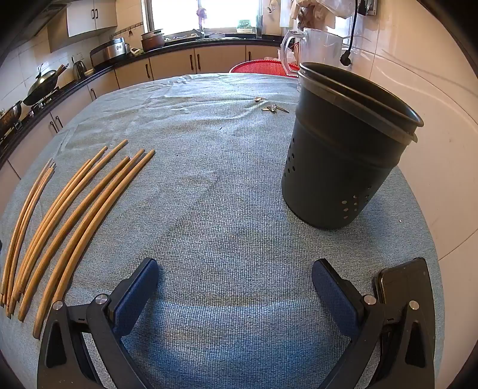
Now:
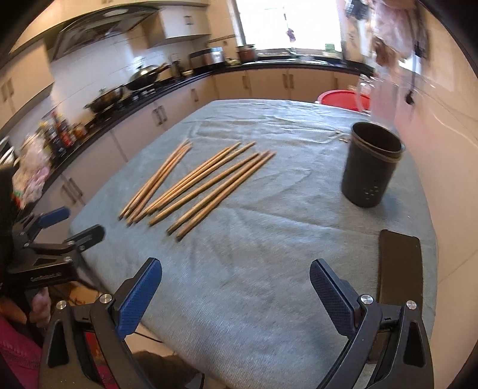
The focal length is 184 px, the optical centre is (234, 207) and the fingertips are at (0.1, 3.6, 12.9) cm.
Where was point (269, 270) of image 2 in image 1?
out of view
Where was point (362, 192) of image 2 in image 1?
[338, 205]
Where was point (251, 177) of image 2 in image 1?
[111, 213]
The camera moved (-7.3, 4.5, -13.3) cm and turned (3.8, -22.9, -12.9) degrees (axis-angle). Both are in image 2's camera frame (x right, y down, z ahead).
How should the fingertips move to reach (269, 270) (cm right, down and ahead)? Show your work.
In image 1: out of view, so can't triangulate
Estimated depth ≈ 18.9 cm
Right of the camera ≈ 3.7 cm
Down from the camera ≈ 6.9 cm
Offset = (right, down, depth) - fingertips = (3.7, 6.9, 18.9) - (0.1, 3.6, 12.9) = (3.6, 3.3, 6.0) cm
Between the fingers? no
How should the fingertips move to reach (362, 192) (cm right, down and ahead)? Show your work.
In image 1: (338, 205)
Lens distortion: too large to triangulate
Estimated depth ≈ 20.4 cm
Right of the camera ≈ 17.3 cm
Down from the camera ≈ -2.0 cm
Offset = (right, down, depth) - fingertips = (17.3, -2.0, 20.4) - (0.1, 3.6, 12.9) = (17.2, -5.6, 7.5) cm
Between the fingers? no
